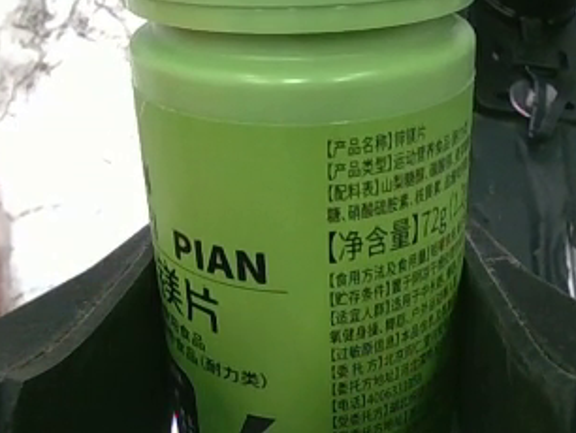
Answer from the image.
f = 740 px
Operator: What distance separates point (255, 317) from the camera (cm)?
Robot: Approximately 10 centimetres.
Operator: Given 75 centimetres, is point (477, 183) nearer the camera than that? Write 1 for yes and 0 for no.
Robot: 1
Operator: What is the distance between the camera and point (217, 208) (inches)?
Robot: Approximately 4 inches.
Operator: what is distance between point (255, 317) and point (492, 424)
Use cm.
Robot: Approximately 3 centimetres.
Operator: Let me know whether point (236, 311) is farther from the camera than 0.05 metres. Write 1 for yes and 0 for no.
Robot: 1
